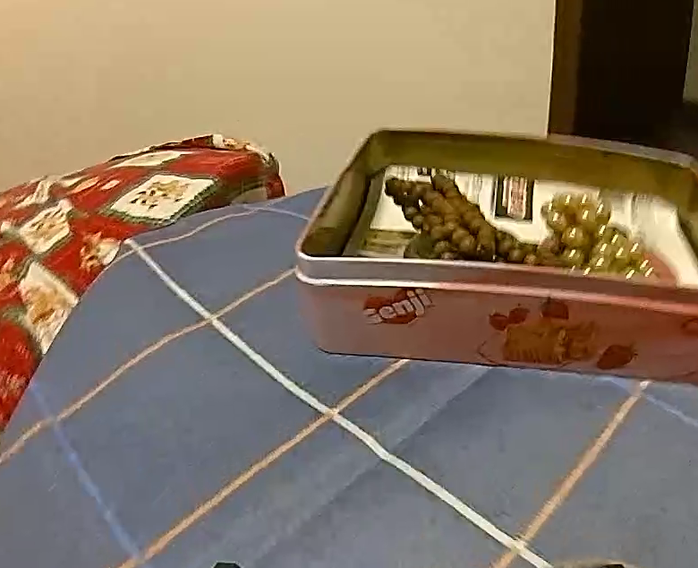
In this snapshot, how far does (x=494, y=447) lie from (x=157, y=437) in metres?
0.133

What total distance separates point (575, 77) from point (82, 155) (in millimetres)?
1375

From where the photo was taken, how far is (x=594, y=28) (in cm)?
248.4

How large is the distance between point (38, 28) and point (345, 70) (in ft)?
2.985

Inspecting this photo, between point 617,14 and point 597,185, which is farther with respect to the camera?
point 617,14

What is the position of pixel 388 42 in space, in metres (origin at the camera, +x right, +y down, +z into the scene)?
(0.080, -0.609, 1.281)

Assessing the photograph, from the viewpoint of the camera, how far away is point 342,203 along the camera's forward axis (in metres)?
0.290

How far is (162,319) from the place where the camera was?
270 millimetres

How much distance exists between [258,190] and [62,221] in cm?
20.4

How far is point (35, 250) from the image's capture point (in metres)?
0.383

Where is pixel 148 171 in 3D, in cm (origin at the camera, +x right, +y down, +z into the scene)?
(-19.7, -11.9, 51.5)

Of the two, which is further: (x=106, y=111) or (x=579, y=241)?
(x=106, y=111)

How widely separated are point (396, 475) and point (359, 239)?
0.518 ft

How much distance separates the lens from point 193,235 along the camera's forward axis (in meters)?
0.341

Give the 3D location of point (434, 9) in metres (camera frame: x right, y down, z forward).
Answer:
(0.179, -0.681, 1.216)

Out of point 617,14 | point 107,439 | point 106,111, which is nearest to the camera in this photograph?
point 107,439

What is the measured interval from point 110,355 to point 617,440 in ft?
0.752

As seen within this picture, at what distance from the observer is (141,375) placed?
0.780ft

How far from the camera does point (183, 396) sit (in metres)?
0.226

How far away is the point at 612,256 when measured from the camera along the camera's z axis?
0.807ft

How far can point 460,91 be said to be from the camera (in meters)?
1.329

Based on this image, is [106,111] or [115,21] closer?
[115,21]

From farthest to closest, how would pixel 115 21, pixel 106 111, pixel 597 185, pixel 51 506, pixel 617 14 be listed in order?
pixel 617 14
pixel 106 111
pixel 115 21
pixel 597 185
pixel 51 506
